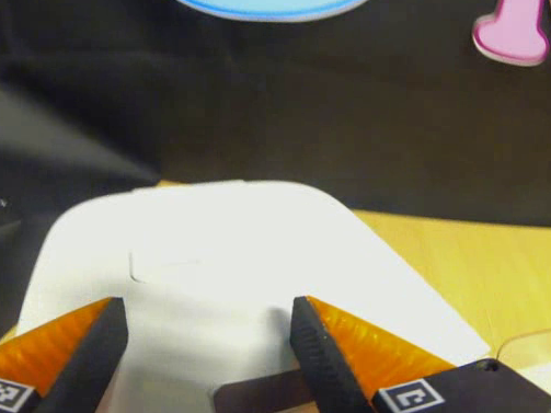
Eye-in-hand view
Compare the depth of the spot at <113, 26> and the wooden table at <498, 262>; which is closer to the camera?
The spot at <113, 26>
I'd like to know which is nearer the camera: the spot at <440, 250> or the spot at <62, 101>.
The spot at <62, 101>
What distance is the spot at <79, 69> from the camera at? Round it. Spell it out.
Forty centimetres
